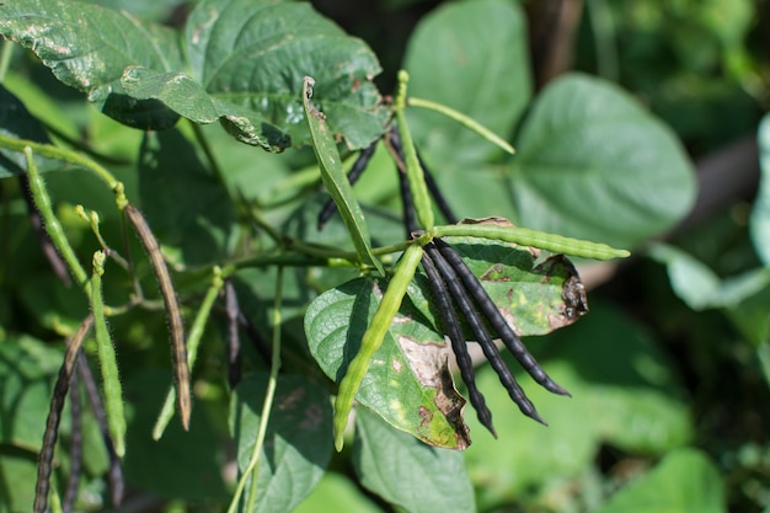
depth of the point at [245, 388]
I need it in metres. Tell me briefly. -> The point at [245, 388] sits 0.440 m from the camera.
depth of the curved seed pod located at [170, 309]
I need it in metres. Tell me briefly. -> The curved seed pod located at [170, 309] sits 0.404 m from the camera.
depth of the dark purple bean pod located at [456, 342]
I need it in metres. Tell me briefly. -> The dark purple bean pod located at [456, 342] sits 0.387 m from the camera.
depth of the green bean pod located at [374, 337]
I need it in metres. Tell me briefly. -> The green bean pod located at [374, 337] sits 0.370 m from the camera.
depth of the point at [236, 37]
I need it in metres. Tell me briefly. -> The point at [236, 37] sits 0.457 m from the camera.
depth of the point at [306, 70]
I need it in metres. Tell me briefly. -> The point at [306, 70] sits 0.442 m from the camera.
